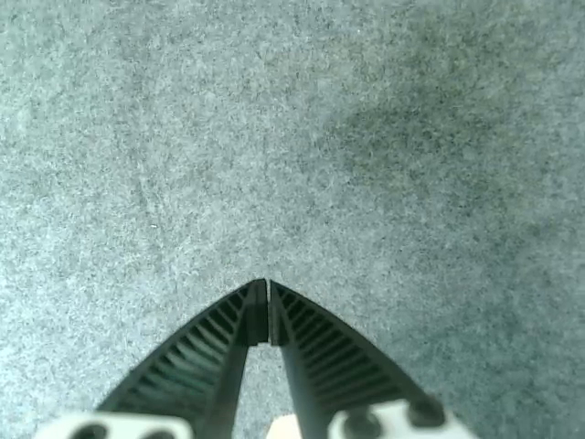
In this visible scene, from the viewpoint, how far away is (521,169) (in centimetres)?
21.6

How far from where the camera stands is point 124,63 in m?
0.25

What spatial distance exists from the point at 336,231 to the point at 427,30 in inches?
4.63

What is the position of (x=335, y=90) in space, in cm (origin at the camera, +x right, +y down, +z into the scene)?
(2.5, -7.3, 22.9)

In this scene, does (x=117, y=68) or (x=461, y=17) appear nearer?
(x=461, y=17)

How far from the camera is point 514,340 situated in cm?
21.9

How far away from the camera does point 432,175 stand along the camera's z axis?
0.22 metres

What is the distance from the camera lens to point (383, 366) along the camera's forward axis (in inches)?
3.46

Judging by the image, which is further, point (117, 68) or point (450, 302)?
point (117, 68)

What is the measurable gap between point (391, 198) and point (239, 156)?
8.9 centimetres

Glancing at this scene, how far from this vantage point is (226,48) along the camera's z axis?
0.24 m

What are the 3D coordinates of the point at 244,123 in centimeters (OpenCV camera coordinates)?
(-2.7, -5.6, 23.8)

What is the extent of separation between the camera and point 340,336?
10.0 cm

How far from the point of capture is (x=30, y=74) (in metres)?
0.26

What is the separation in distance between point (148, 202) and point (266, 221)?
73mm

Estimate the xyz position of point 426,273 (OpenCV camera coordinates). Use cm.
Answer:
(7.4, 2.8, 22.5)

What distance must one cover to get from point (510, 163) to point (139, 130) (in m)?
0.21

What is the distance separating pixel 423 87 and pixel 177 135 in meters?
0.14

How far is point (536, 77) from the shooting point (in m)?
0.21

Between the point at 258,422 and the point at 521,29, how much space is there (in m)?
0.26

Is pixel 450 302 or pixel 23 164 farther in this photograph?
pixel 23 164
